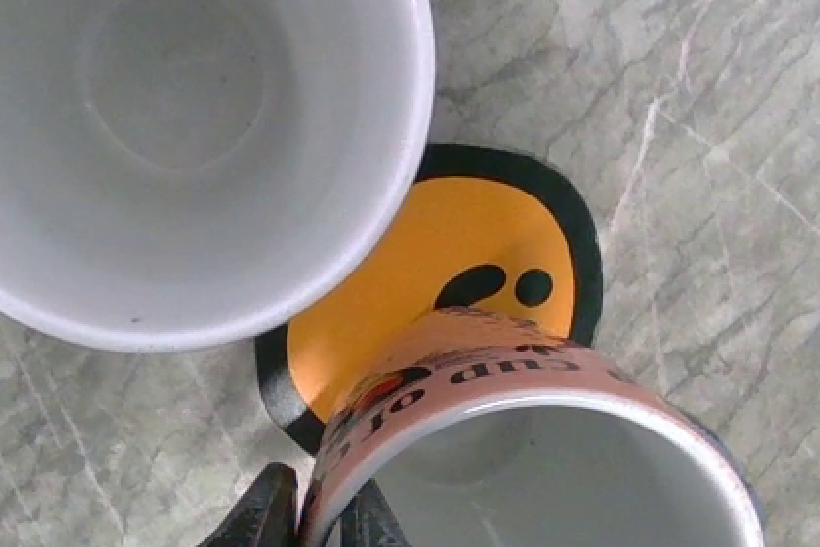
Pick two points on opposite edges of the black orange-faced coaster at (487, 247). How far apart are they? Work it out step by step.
True size ≈ 8.8 cm
Edges: (255, 345), (588, 213)
Size in pixels = √((588 - 255)² + (345 - 213)²) = 358 px
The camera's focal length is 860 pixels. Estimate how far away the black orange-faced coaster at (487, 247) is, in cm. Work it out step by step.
Distance = focal length · true size / size in pixels = 860 · 8.8 / 358 = 21.1 cm
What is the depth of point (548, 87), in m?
0.199
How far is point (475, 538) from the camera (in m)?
0.190
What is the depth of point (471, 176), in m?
0.201
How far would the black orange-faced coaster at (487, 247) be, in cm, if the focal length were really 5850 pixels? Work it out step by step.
Distance = focal length · true size / size in pixels = 5850 · 8.8 / 358 = 143.8 cm
